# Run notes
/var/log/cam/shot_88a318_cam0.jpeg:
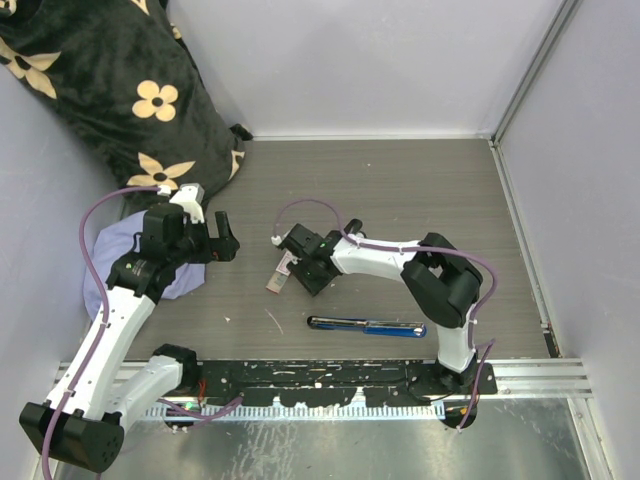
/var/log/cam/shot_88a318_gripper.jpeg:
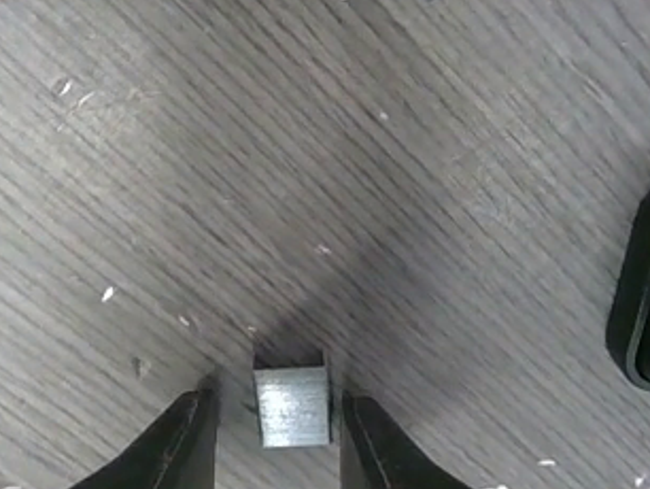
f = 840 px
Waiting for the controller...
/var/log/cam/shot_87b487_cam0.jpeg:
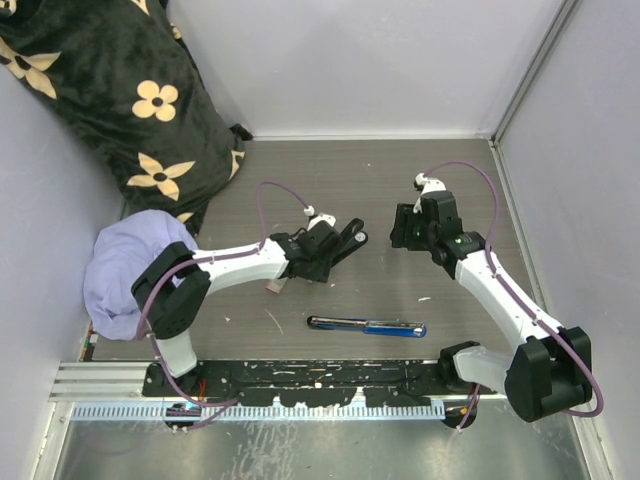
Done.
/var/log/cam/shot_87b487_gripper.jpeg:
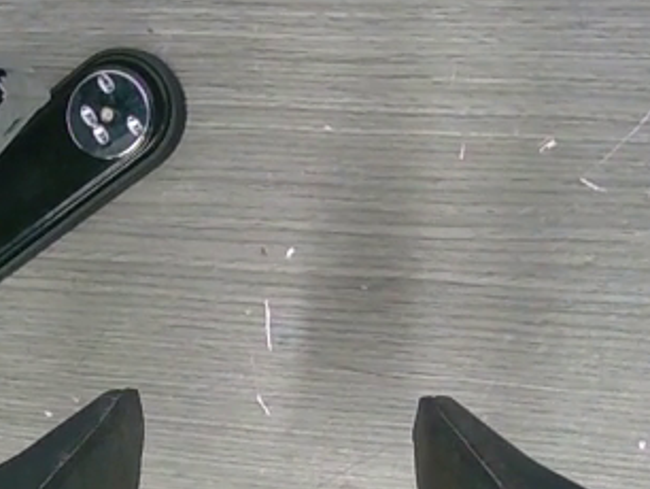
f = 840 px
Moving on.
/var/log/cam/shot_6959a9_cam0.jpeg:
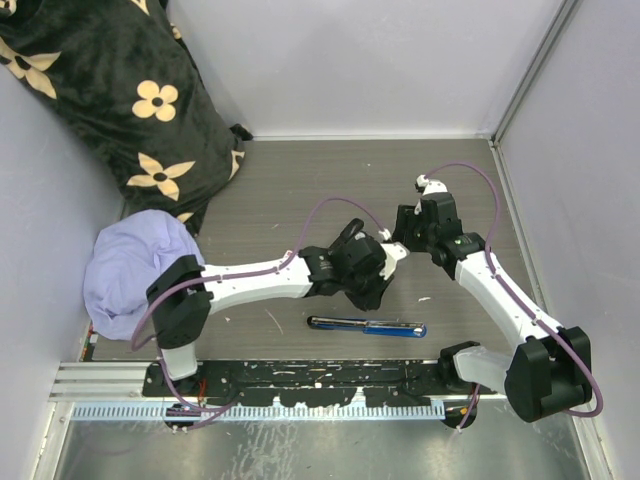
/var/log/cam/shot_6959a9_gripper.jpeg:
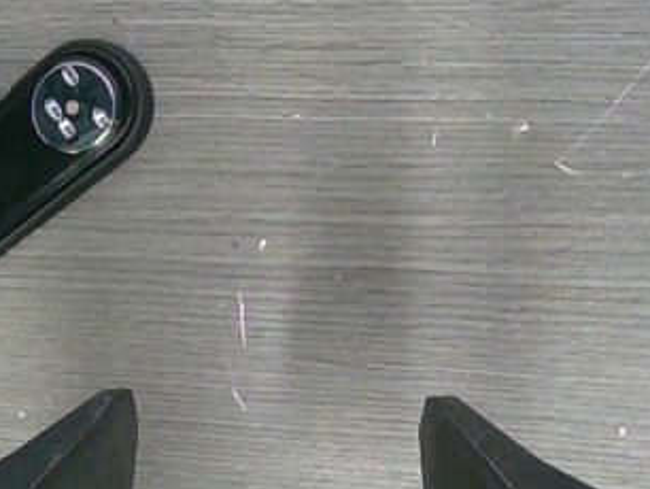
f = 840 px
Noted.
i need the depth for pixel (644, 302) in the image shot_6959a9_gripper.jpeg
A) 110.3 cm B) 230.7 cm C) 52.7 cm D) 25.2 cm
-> D
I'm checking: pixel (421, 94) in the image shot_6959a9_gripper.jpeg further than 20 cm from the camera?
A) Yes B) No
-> A
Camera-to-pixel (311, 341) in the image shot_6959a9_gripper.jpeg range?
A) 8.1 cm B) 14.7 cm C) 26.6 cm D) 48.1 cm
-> C
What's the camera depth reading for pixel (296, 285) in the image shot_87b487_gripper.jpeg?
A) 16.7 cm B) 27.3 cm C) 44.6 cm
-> B
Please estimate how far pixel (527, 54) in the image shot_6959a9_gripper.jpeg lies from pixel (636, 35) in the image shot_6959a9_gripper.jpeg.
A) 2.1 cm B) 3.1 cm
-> B
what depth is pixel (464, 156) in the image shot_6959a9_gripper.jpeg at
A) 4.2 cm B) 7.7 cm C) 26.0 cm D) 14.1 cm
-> C
